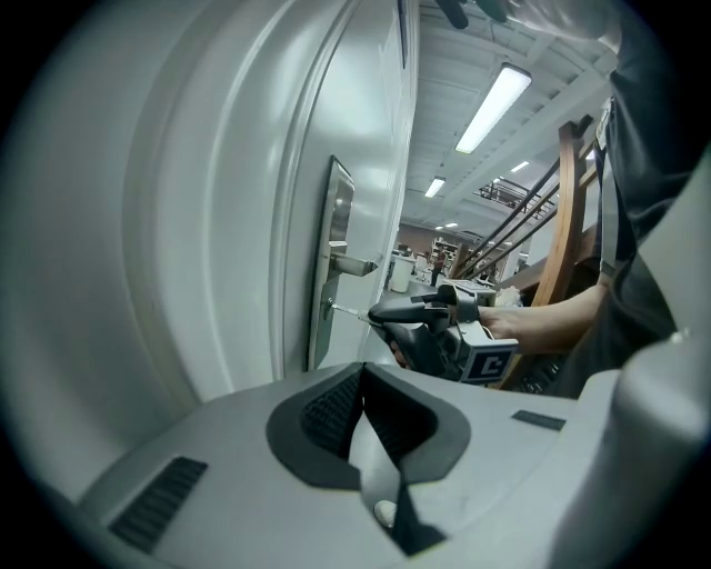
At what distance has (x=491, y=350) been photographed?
13.8 centimetres

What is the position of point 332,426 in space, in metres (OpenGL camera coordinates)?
(-0.014, -0.076, -0.072)

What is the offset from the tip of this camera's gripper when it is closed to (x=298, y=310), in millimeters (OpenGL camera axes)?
(-79, 19, -82)

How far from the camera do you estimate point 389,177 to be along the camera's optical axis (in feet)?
2.07

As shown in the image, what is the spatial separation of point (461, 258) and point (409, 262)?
39.01 inches

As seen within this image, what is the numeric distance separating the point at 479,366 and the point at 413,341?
89 millimetres

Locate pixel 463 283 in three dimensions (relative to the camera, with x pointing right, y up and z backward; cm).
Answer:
(17.1, -0.3, -24.6)

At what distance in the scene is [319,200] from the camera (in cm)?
17.6

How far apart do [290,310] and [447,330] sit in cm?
18.1

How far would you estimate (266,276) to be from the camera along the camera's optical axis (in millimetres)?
119

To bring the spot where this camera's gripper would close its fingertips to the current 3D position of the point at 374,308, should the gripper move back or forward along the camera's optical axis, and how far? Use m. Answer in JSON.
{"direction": "forward", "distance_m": 0.129}

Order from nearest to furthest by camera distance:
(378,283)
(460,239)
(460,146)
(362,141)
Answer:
(362,141) → (378,283) → (460,146) → (460,239)

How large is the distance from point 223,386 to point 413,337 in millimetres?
217

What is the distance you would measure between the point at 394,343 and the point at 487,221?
5.05 m

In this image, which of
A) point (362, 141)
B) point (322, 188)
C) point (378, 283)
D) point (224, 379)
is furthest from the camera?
point (378, 283)

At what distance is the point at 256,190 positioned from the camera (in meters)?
0.09

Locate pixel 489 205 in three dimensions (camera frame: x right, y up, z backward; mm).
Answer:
(3263, 1926, -3337)

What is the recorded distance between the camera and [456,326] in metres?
0.18

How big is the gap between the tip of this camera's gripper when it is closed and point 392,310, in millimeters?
125

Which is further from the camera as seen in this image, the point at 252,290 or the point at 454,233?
the point at 454,233

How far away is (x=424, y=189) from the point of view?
3.76 metres

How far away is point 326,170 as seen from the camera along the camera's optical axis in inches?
6.65

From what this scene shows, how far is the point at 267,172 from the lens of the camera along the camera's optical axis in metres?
0.09

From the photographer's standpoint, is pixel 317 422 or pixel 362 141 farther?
pixel 362 141

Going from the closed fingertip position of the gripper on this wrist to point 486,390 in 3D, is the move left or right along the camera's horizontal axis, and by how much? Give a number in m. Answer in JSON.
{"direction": "right", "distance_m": 0.052}

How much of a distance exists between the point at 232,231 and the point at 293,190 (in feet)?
0.23

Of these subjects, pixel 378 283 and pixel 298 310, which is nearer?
pixel 298 310
